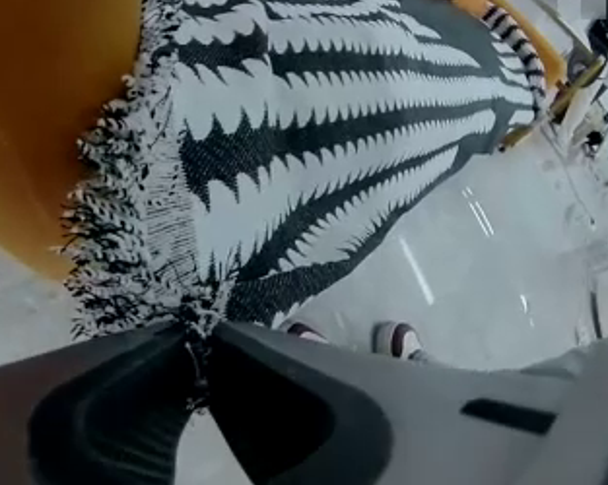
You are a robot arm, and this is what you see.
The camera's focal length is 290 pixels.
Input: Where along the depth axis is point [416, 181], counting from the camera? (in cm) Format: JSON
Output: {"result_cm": 38.7}
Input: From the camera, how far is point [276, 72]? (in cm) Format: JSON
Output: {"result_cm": 19.4}
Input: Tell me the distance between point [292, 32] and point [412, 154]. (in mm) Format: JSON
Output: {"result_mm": 203}
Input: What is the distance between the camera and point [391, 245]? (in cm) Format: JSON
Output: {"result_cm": 82.7}
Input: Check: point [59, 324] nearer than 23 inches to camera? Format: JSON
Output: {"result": true}
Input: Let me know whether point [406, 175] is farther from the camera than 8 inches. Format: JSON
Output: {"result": true}
